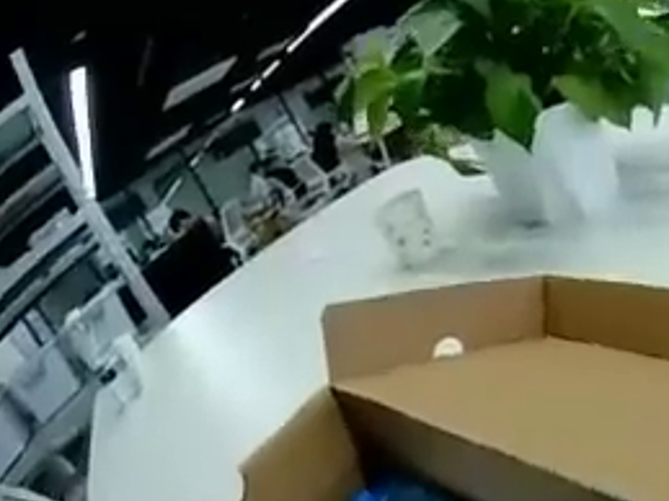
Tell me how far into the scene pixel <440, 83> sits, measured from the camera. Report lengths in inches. Approximately 20.5 inches.
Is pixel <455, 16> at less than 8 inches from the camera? no
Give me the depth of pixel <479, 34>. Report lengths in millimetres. Depth: 474 millimetres.
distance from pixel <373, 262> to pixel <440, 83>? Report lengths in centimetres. Roughly 34.3 centimetres.
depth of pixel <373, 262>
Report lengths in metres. Pixel <373, 262> sits about 0.808 metres away.
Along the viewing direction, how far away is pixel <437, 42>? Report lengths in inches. Roughly 17.5 inches.
